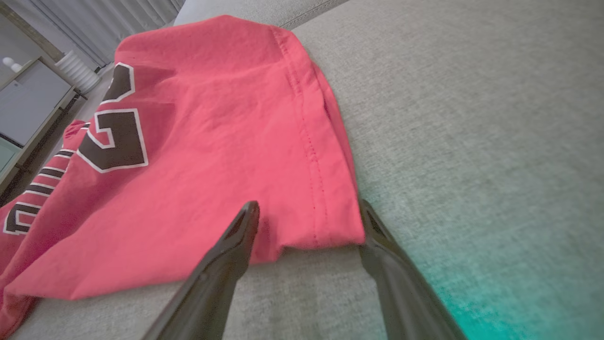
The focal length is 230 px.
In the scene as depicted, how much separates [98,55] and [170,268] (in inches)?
160.08

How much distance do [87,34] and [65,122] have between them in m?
1.349

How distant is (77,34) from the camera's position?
8.574 ft

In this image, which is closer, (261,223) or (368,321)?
(368,321)

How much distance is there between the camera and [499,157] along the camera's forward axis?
91 mm

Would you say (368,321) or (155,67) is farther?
(155,67)

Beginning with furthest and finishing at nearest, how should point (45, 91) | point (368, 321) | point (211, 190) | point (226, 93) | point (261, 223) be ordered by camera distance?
point (45, 91) → point (226, 93) → point (211, 190) → point (261, 223) → point (368, 321)

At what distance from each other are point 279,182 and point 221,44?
0.146 metres

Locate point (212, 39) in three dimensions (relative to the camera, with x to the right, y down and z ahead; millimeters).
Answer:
(-74, -123, 189)

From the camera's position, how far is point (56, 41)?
247.6 centimetres

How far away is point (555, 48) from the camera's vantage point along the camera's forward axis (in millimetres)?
108

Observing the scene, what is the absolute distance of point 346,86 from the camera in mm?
148

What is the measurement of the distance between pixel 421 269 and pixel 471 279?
15 mm

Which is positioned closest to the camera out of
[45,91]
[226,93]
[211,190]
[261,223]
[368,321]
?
[368,321]

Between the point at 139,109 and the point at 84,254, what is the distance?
0.108 metres

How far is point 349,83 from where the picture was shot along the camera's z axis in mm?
148

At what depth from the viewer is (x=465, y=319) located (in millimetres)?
70

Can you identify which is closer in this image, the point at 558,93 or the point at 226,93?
the point at 558,93

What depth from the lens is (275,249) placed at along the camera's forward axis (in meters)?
0.099

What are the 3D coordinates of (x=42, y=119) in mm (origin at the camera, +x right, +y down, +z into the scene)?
(-2108, -563, 1786)

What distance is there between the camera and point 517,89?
10.3 cm

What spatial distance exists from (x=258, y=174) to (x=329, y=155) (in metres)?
0.041

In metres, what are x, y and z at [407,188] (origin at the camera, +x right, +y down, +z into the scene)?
(0.045, 0.000, 0.098)
